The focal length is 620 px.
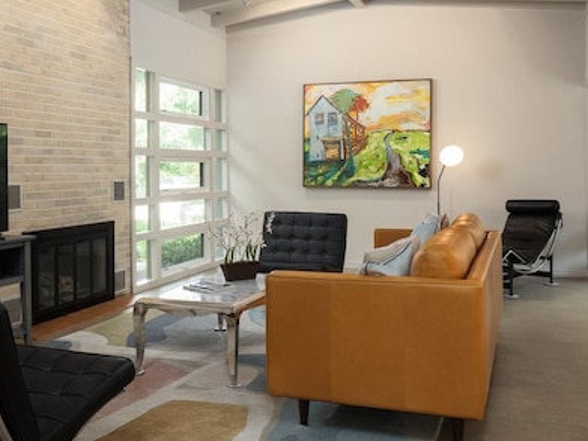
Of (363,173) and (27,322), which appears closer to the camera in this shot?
(27,322)

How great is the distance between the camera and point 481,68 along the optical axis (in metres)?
7.15

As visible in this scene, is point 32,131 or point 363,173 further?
point 363,173

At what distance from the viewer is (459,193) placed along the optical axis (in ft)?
24.0

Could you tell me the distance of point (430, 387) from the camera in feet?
9.07

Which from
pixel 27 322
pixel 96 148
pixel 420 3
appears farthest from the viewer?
pixel 420 3

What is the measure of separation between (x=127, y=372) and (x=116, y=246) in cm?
355

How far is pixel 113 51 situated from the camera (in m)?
5.87

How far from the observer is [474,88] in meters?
7.19

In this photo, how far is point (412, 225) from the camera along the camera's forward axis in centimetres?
749

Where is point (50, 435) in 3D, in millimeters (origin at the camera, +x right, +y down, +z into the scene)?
(-837, 735, 2170)

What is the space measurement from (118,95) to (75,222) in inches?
52.7

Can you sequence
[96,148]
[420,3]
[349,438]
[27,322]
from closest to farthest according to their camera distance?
1. [349,438]
2. [27,322]
3. [96,148]
4. [420,3]

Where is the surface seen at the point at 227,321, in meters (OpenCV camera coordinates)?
(-0.38, 0.57, 3.60)

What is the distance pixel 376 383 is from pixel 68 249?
11.1ft

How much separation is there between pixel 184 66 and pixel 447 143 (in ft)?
10.5

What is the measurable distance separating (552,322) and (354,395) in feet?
9.20

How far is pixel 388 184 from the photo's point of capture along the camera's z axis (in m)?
7.46

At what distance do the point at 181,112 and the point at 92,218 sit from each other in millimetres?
2055

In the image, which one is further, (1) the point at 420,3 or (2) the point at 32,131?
(1) the point at 420,3

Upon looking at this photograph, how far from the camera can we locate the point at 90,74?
5556 mm

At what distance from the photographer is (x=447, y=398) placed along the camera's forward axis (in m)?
2.75

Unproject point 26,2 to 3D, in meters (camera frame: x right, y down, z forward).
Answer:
(-2.12, -1.72, 4.78)
